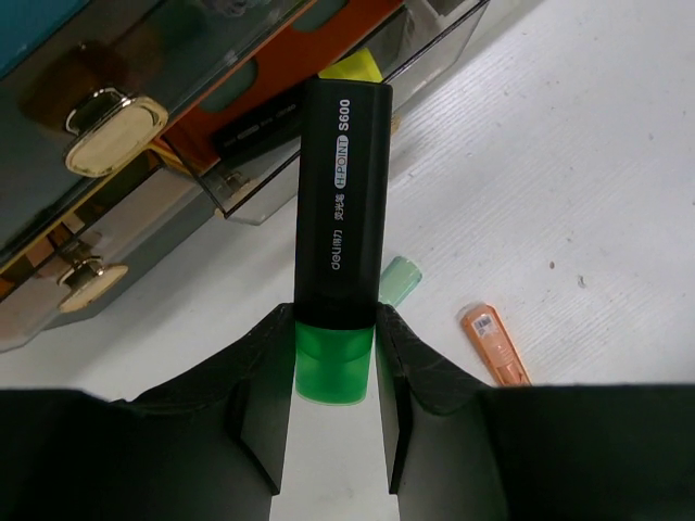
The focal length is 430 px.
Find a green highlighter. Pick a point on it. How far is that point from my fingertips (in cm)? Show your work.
Where the fingertips would meet: pixel (333, 313), depth ≈ 14.9 cm
Green highlighter: pixel (345, 130), depth ≈ 11.2 cm
Forward = object depth − fingertip depth = 11.2 − 14.9 = -3.7 cm
Right of the fingertips ≈ 0.5 cm
Down from the fingertips ≈ -5.2 cm
Total distance = √(forward² + right² + down²) = √((-3.7)² + 0.5² + (-5.2)²) = 6.4 cm
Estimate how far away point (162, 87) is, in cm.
17.0
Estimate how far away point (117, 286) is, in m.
0.323
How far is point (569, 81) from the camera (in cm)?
33.7
